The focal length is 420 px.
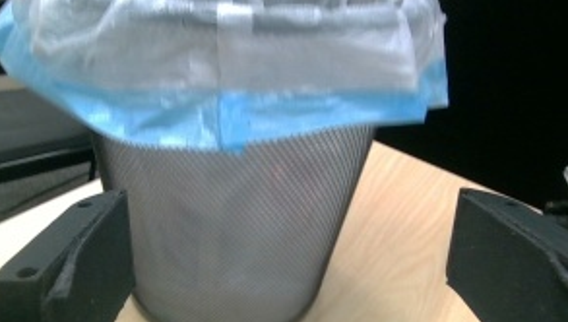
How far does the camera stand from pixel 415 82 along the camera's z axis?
205 millimetres

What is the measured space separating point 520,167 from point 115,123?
4.234 feet

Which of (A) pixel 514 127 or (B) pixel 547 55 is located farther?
(A) pixel 514 127

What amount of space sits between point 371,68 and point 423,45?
0.046 metres

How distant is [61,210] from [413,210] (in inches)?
16.40

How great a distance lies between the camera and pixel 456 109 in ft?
4.251

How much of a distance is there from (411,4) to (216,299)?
22.4 cm

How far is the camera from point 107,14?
176 mm

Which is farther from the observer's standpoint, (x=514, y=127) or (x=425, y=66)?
(x=514, y=127)

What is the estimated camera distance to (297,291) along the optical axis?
0.328 m

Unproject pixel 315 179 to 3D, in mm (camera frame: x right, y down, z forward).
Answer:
(18, 11, 254)

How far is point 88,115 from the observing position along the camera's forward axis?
0.183 metres

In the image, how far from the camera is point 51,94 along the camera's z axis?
187 millimetres

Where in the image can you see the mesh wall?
(237,235)

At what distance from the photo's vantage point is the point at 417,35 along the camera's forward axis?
21.5cm

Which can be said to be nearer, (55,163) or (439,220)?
(439,220)

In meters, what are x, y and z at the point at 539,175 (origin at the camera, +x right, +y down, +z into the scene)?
(0.703, 0.043, 1.216)

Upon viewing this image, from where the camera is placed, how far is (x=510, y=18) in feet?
3.735
